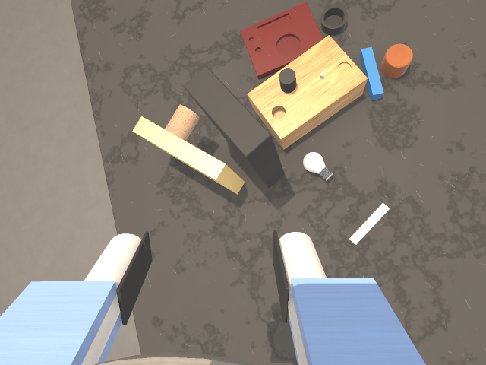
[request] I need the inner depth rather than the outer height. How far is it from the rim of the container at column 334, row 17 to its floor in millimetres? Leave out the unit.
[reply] 14
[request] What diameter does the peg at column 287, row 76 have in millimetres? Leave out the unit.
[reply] 21
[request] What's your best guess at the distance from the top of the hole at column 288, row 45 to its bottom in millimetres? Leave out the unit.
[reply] 5
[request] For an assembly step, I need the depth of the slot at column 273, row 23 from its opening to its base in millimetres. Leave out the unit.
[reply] 4
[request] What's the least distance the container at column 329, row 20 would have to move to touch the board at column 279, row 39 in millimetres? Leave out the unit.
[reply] 6
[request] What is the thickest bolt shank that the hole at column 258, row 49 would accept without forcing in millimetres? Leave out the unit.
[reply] 10
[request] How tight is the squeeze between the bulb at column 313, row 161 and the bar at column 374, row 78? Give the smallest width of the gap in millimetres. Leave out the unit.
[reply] 108
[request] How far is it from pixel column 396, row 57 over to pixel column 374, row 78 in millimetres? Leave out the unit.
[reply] 36
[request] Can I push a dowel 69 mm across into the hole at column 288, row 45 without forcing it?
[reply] No.
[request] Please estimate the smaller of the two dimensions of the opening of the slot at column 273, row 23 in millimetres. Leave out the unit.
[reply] 12
